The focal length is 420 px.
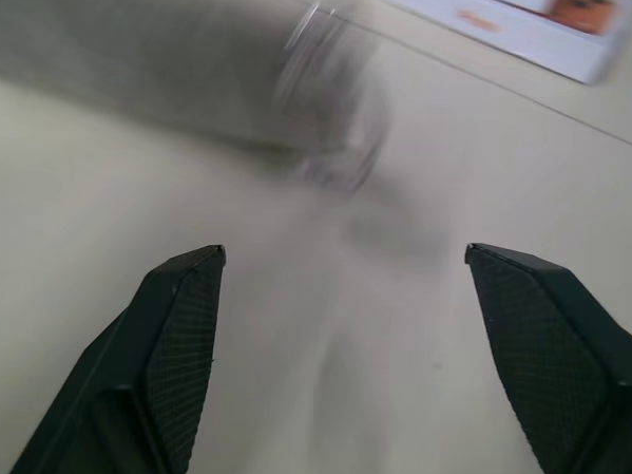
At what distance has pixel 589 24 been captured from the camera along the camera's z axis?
0.933ft

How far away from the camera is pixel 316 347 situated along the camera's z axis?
0.504 feet

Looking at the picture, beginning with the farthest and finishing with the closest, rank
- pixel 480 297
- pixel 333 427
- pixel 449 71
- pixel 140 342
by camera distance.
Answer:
pixel 449 71 → pixel 333 427 → pixel 480 297 → pixel 140 342

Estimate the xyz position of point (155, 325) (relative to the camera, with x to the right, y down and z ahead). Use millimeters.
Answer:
(-25, 14, 64)

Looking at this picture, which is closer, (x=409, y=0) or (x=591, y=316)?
(x=591, y=316)

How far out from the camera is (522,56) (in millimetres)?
298

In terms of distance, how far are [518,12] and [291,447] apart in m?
0.310

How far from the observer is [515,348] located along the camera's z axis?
81mm

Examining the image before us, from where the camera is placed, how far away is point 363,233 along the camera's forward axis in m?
0.186

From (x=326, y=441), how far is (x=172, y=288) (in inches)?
3.64

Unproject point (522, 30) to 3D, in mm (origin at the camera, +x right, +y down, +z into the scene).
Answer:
(145, -145, 291)

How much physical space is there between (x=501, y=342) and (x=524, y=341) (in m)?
0.010

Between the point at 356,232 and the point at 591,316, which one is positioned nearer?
the point at 591,316

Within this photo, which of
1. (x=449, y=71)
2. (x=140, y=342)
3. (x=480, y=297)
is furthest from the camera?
(x=449, y=71)

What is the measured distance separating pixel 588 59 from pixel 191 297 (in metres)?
0.318

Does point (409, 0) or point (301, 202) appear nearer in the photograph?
point (301, 202)

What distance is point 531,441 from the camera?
0.076 m

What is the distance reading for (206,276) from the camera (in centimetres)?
8.7

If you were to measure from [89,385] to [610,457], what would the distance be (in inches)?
2.94

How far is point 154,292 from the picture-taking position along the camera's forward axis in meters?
0.070

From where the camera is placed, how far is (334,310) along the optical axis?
6.39 inches

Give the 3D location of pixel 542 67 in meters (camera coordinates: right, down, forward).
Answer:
(0.162, -0.121, 0.296)

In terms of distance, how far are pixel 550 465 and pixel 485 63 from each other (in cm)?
28.5
